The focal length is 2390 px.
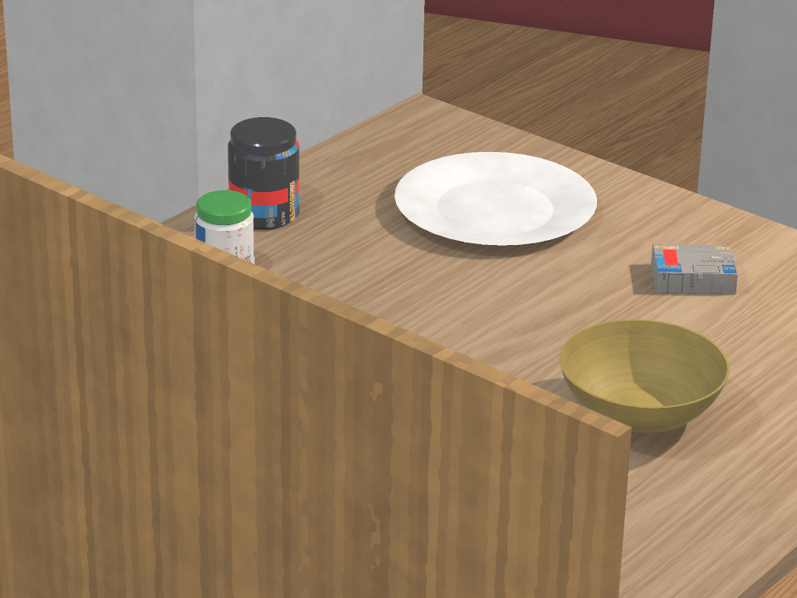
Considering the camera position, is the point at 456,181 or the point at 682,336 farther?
the point at 456,181

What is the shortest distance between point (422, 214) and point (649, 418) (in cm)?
56.6

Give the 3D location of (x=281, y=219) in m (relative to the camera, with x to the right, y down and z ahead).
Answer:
(-0.145, -0.098, 2.941)

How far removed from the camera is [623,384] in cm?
263.6

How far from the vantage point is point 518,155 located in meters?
3.096

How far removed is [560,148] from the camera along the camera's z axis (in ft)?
10.365

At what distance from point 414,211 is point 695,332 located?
18.94 inches

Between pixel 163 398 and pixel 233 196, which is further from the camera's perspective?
pixel 233 196

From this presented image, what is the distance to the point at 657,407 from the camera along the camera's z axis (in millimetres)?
2491

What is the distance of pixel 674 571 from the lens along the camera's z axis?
2.349m

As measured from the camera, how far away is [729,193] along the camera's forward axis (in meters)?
4.224

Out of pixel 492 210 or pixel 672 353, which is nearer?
pixel 672 353

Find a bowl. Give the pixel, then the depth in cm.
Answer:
(644, 372), 264.4 cm

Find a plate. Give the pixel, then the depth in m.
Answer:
[496,198], 3.021 m

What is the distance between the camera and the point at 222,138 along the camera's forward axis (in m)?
3.833

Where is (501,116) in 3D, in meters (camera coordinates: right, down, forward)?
(0.215, -0.383, 5.015)

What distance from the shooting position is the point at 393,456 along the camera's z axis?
85.72 inches

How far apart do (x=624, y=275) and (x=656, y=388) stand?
264 millimetres

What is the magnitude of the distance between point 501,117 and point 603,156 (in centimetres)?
26.7
